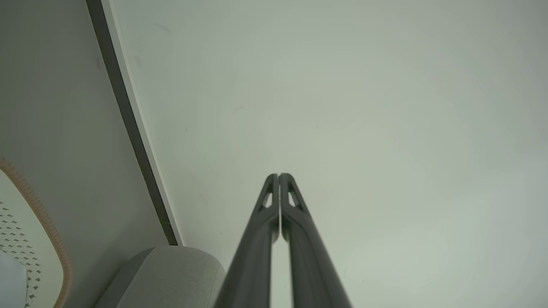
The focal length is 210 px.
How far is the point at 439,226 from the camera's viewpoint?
0.752m

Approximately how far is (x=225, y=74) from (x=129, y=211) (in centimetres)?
52.8

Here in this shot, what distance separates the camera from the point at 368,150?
623mm

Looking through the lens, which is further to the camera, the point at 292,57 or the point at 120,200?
the point at 120,200

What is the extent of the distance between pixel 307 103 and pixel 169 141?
44.7cm

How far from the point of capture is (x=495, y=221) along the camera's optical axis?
0.715 m

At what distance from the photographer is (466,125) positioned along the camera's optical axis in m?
0.548

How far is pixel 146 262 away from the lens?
0.575 m

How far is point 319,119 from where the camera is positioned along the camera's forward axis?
588 millimetres

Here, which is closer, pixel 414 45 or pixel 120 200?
pixel 414 45

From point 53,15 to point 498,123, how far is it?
1.083m

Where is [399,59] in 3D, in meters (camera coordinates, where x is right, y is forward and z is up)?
(0.304, 0.489, 0.212)

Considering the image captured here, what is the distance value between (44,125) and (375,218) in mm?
960

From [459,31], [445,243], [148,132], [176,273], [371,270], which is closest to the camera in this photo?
[459,31]

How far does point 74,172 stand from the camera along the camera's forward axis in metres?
0.471

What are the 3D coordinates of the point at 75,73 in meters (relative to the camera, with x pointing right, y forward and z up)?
(-0.444, 0.456, 0.171)

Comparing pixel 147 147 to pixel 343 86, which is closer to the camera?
pixel 343 86

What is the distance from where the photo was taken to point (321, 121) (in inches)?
23.24

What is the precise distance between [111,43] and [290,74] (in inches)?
18.10

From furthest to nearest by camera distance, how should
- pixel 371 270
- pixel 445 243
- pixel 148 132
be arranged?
pixel 371 270 > pixel 445 243 > pixel 148 132

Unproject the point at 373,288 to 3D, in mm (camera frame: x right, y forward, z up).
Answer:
(509, 1019, -703)

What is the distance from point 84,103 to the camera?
484 mm

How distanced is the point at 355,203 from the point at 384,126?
30.2 cm
